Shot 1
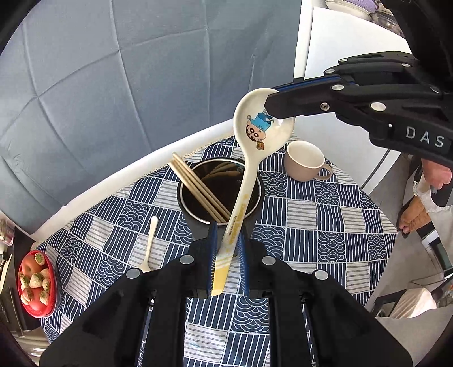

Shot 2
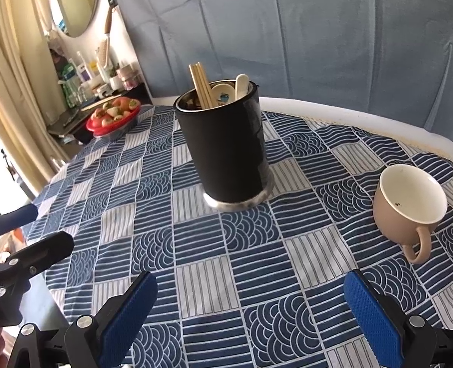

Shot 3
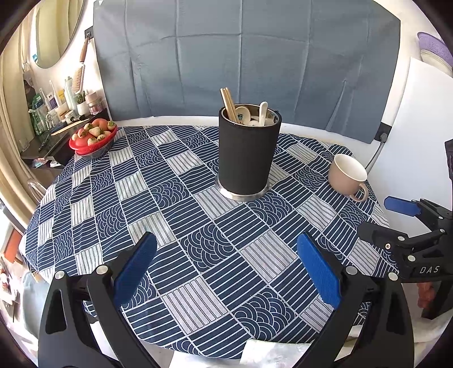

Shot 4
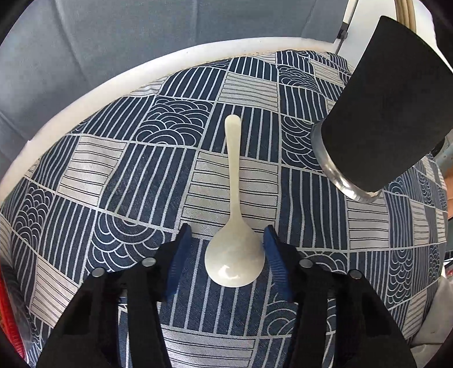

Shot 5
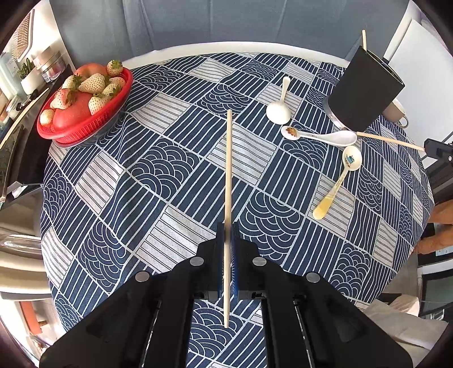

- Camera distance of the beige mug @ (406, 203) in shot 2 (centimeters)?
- Estimated at 25.1 cm.
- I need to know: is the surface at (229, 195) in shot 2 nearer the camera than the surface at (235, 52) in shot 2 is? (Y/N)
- Y
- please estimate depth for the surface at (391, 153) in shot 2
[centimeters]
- The depth is 34.0 cm.
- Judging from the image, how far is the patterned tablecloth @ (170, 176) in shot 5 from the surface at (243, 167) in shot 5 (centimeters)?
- 9.4 cm
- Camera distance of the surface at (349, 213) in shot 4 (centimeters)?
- Depth: 14.3 cm.
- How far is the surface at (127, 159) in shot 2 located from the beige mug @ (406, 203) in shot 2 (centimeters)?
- Around 57.7 cm, point to point.
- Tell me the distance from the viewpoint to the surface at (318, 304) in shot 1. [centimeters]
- Roughly 5.0 cm from the viewpoint.
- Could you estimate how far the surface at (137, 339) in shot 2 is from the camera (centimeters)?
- About 22.7 cm.
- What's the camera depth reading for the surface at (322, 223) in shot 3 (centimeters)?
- Close to 31.0 cm.
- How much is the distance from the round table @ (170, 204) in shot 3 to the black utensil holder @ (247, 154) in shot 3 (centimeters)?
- Around 18.3 cm, point to point.
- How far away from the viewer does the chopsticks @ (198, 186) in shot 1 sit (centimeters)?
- Approximately 21.0 cm.
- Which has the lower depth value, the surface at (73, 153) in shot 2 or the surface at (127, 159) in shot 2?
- The surface at (127, 159) in shot 2 is closer.
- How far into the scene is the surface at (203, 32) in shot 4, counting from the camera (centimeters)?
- I'd say 23.3 cm.
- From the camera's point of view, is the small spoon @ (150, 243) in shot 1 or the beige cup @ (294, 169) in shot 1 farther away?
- Looks like the beige cup.
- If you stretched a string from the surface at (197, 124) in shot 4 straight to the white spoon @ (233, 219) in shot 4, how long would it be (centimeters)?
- Roughly 10.3 cm in a straight line.
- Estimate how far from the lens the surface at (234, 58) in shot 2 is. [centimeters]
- That's 56.1 cm.
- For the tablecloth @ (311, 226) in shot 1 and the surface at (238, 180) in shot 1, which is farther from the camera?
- Looks like the tablecloth @ (311, 226) in shot 1.
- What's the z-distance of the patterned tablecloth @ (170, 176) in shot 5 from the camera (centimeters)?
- Close to 21.1 cm.
